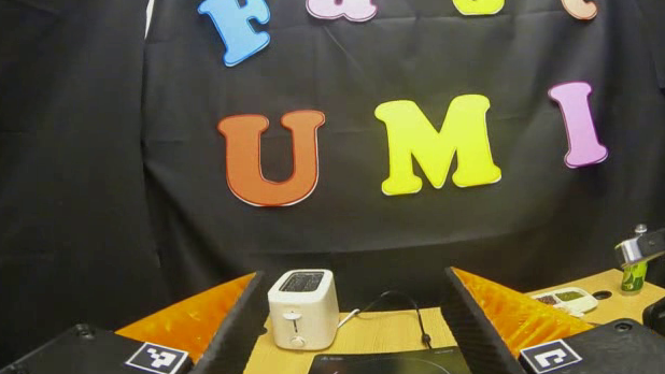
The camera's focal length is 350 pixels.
Tell me which of the surface at (184, 307) and the surface at (174, 11) is more distant from the lens.
Answer: the surface at (174, 11)
From where this photo was taken, how far away is the surface at (218, 67)?
Answer: 97.6 centimetres
Give me the depth of the surface at (181, 221).
Answer: 97.9 centimetres
camera to the surface at (390, 26) distance pls
Answer: 92.2 centimetres
